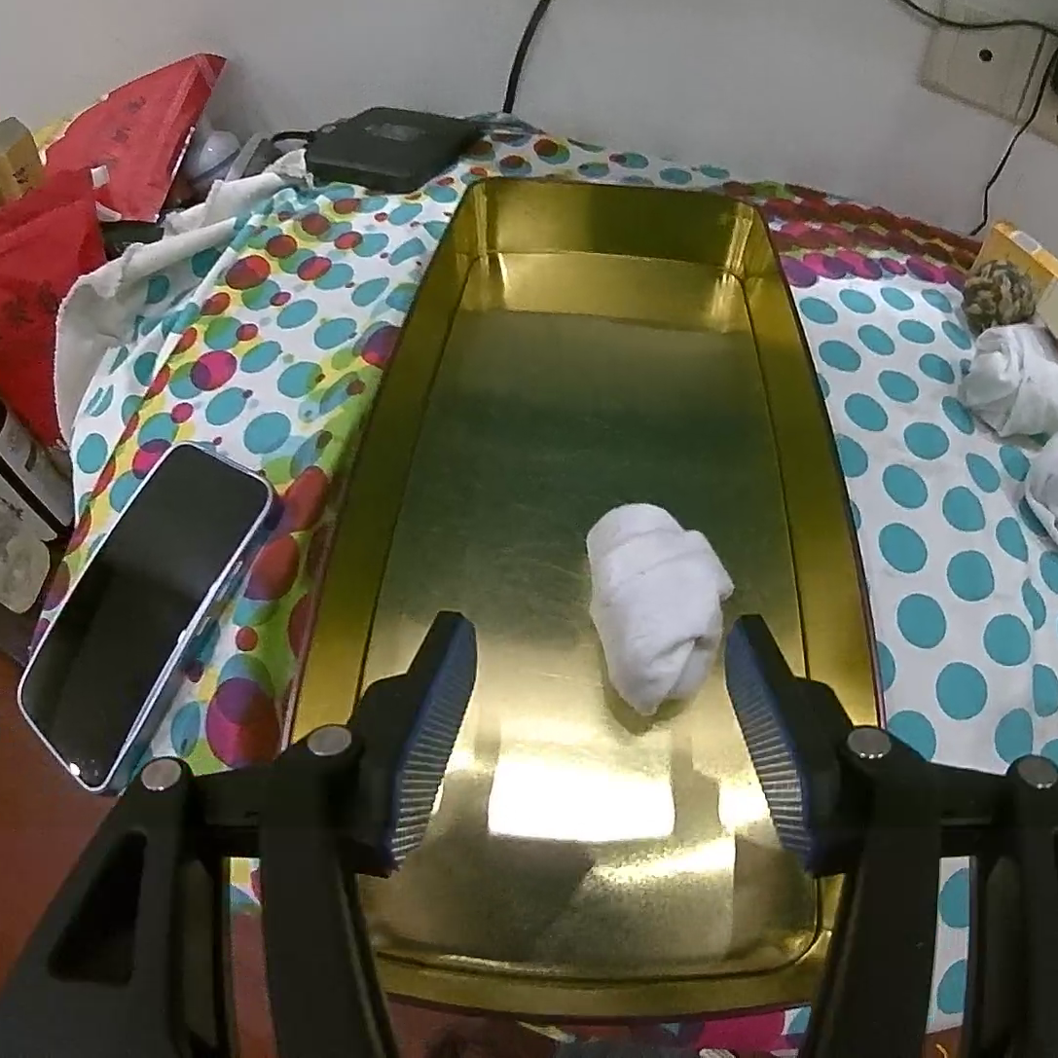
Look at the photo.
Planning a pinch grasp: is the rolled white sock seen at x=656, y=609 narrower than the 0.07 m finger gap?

Yes

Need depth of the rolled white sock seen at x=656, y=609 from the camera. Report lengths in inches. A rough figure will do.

6 in

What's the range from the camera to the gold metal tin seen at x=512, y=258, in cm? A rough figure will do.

32 cm

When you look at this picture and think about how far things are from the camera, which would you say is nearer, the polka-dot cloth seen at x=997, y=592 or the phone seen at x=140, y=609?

The phone

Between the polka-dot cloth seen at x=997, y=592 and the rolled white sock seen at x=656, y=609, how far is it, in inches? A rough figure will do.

7 in

